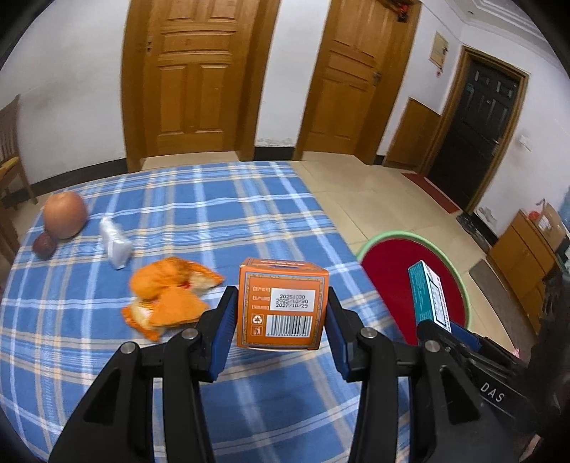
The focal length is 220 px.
**Estimate the distance between the camera and the small orange box at (281, 303). Report lengths in inches. No need to be exact.**
4 inches

**How long would a straight line from the medicine box at (429, 297) to the silver packet at (116, 242) be, in inches? No need to be exact.**
12 inches

**Of the medicine box at (429, 297) and the blue plaid table at (214, 221), which lies nearer to the camera?**
The medicine box

**Is point (362, 229) more in the foreground than point (394, 116)?**
Yes

**The blue plaid table at (214, 221) from the orange wrapper at (167, 296), distance, in inches? No need to be exact.**
6 inches

**How far does point (233, 396) lie from the point of view of this shot, in inches? No need to be exact.**
6 inches

